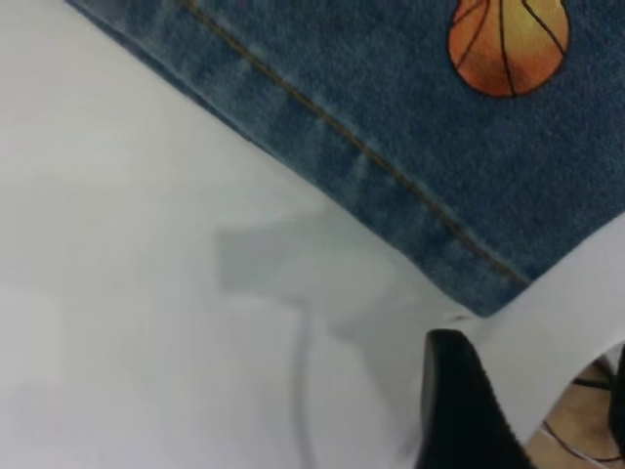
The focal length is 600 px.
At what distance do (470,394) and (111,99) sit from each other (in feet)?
0.391

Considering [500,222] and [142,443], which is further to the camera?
[142,443]

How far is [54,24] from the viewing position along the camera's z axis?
6.02 inches

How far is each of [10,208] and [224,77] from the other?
75mm

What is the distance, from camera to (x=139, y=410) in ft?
0.671

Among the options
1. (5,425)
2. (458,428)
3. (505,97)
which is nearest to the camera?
(458,428)

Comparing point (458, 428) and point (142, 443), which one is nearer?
point (458, 428)

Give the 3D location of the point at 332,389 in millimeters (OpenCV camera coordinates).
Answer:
(5, 49, 199)

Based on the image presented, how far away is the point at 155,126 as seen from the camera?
0.537 feet

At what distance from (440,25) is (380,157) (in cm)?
3.5

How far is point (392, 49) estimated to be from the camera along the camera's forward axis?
0.148 metres

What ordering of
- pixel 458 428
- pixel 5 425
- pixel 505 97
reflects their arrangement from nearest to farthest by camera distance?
pixel 458 428
pixel 505 97
pixel 5 425

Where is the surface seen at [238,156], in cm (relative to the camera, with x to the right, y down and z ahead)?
(-2.2, -2.4, 16.7)

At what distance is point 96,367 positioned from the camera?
19.7 cm

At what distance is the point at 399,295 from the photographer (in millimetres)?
185

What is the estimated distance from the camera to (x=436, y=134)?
0.506ft

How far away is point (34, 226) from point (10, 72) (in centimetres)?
4.4

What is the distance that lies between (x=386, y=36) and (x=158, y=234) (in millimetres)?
85

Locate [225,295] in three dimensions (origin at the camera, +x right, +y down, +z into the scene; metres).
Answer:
(-0.029, 0.017, 0.185)

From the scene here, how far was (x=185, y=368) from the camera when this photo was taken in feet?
0.647

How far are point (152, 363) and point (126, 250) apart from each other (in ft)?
0.135

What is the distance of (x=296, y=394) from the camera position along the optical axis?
0.657ft

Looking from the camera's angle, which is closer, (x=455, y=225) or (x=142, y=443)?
(x=455, y=225)
